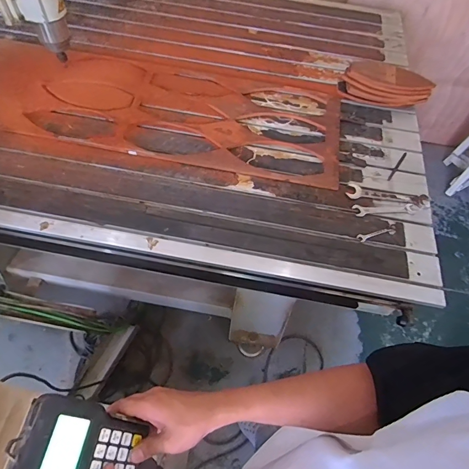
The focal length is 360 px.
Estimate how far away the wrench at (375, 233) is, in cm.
100.8
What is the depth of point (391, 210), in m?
1.06
